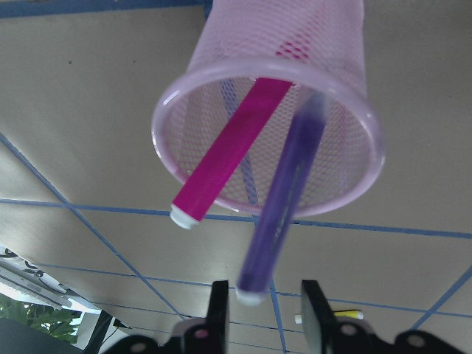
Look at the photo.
how much distance between gripper fingers and the purple pen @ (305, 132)
Answer: approximately 80 mm
